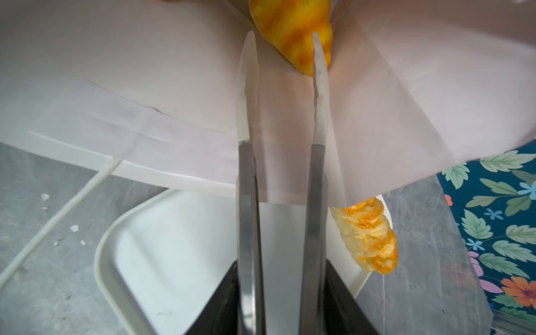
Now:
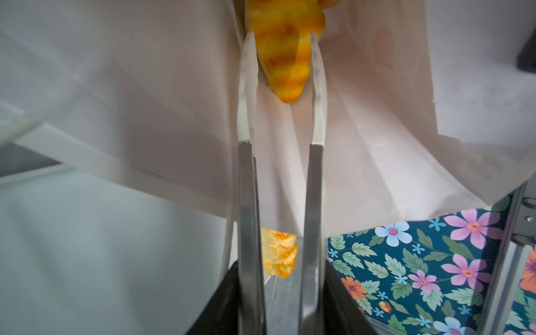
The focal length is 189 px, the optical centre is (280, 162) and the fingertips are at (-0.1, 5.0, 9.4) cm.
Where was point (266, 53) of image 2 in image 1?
[278, 39]
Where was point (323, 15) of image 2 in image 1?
out of view
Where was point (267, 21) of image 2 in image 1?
[268, 10]
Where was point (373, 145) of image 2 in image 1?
[413, 77]
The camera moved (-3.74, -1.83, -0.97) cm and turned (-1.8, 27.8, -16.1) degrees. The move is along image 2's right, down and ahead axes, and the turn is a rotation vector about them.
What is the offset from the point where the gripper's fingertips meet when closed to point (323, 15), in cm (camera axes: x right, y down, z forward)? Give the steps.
In image 1: out of view, so can't triangulate
Estimated depth ≈ 14.9 cm
Right of the camera ≈ 3.4 cm
Down from the camera ≈ -10.9 cm
Offset = (right, down, depth) − fingertips = (3.4, -10.9, 14.9) − (-0.1, 5.0, 9.4) = (3.5, -15.9, 5.5) cm
Between the fingers? no
